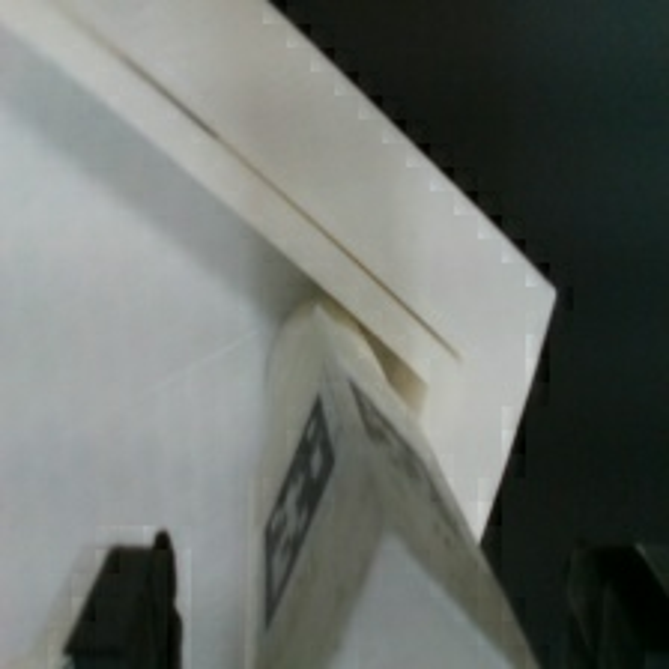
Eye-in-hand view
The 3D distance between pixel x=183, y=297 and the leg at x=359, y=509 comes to 9 cm.
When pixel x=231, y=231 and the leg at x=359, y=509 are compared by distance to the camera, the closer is the leg at x=359, y=509.
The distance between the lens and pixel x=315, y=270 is 11 cm.
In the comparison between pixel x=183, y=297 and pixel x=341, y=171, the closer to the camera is pixel x=341, y=171.
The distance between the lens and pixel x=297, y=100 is 11 cm.
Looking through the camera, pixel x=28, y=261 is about 13 cm away.
